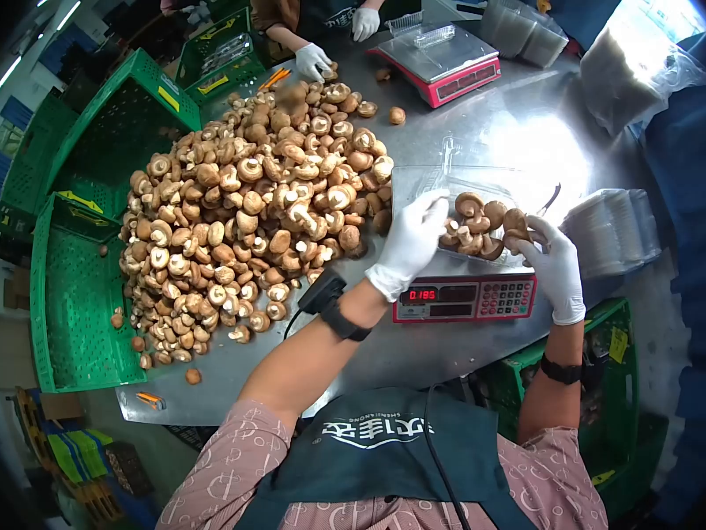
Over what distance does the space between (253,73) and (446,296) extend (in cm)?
96.4

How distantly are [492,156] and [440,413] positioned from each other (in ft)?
1.934

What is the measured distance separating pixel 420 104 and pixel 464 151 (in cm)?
20.3

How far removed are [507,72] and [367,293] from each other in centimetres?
89.8

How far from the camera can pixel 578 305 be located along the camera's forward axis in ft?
0.869

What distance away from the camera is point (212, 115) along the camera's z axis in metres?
0.790

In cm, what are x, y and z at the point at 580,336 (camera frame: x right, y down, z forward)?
(31.0, 10.2, 26.5)

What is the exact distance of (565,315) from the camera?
0.893 ft

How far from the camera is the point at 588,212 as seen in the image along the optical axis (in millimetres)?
386

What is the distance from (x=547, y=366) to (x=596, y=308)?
354 mm

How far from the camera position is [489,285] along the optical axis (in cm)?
47.7

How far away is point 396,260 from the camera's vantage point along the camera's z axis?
316 mm

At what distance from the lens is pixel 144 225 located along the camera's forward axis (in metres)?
0.468

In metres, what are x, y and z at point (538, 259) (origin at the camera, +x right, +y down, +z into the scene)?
(0.258, -0.006, 0.314)

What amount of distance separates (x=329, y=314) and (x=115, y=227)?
98.7 centimetres

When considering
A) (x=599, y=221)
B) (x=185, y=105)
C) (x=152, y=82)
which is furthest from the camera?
(x=185, y=105)

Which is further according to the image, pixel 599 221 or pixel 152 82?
pixel 152 82

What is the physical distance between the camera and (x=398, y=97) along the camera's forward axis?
66.8 centimetres

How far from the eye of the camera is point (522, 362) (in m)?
0.454

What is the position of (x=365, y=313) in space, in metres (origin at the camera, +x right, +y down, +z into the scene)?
(0.015, 0.057, 0.321)

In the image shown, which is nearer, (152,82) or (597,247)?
(597,247)

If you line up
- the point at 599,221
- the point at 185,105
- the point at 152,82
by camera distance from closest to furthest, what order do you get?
the point at 599,221
the point at 152,82
the point at 185,105
